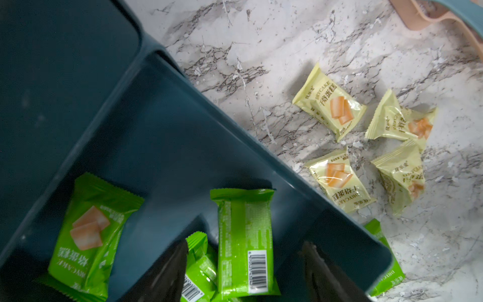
Q1. Must the end effector translate rightward to align with the smaller green packet at pixel [200, 264]? Answer yes or no.
A1. No

Q2. how far ahead of the gripper tips is the smaller green packet at pixel [200, 264] along its axis
Answer in a sentence.
A2. Along the tool axis, the smaller green packet at pixel [200, 264] sits beyond the tool tip by 1.1 inches.

Q3. wrist camera vertical offset from the gripper axis to the smaller green packet at pixel [200, 264]
Answer in a sentence.
A3. In the end effector frame, the vertical misalignment between the approach axis and the smaller green packet at pixel [200, 264] is 2.3 inches down.

